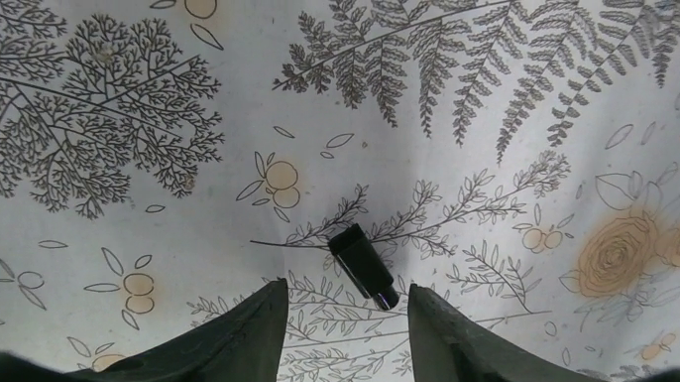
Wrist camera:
The black pen cap at x=352, y=250 is roughly 0.5 inches across.
Measured from the camera, the black pen cap at x=352, y=250 is 5.7 inches away.
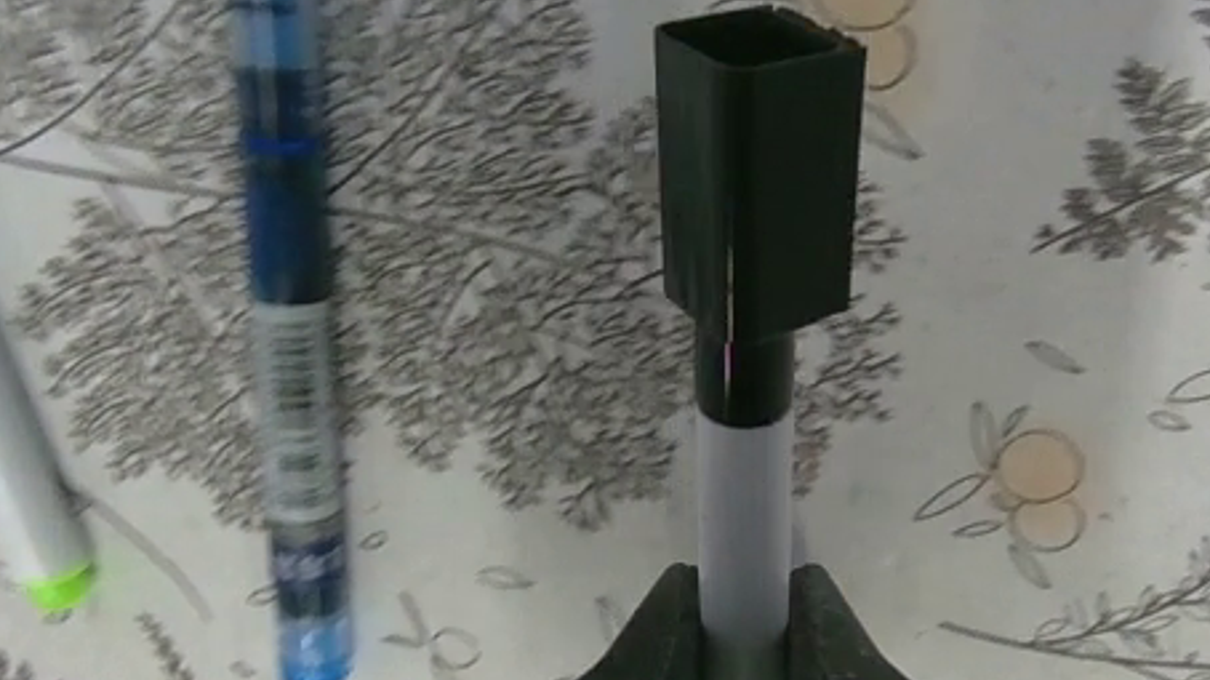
The black cap at x=760, y=76 is roughly 0.6 inches across.
Measured from the camera, the black cap at x=760, y=76 is 3.3 inches away.
